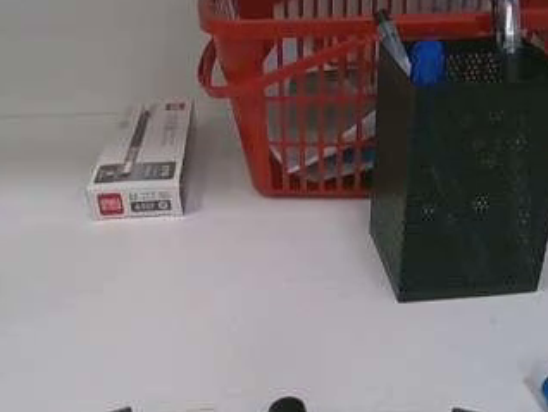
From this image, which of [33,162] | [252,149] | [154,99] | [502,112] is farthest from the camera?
[154,99]

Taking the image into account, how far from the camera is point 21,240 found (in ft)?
1.306

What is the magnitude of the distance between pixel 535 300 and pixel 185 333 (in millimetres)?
171

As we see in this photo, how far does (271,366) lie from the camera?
295mm

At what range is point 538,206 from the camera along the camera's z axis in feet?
1.026

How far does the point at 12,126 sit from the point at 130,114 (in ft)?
0.393

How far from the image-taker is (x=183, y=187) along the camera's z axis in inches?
16.98

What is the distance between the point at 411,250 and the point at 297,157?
0.116 metres

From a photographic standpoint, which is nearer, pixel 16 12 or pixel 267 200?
pixel 267 200

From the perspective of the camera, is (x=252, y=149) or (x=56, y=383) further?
(x=252, y=149)

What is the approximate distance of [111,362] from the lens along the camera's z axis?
0.988 ft

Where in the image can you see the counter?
(149, 312)

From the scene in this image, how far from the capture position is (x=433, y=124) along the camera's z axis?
0.288 metres

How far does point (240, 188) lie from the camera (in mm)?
446

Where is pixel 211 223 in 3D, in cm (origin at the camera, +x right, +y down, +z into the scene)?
(-3.8, 1.1, 40.8)

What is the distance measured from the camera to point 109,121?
560 mm

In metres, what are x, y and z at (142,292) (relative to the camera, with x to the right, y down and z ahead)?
(-0.069, 0.045, 0.349)

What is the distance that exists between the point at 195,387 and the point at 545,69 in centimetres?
21.3
